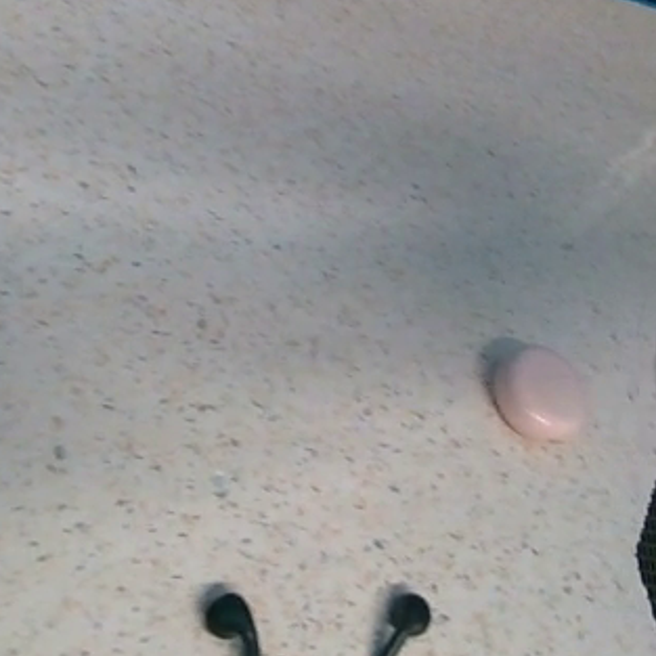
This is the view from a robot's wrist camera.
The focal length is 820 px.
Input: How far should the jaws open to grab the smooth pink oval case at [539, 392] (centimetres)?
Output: 4.8 cm
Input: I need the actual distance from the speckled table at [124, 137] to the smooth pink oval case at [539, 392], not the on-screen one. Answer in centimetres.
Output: 23.8 cm
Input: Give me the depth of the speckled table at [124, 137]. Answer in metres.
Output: 0.401 m
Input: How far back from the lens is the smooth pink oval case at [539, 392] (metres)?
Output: 0.395 m
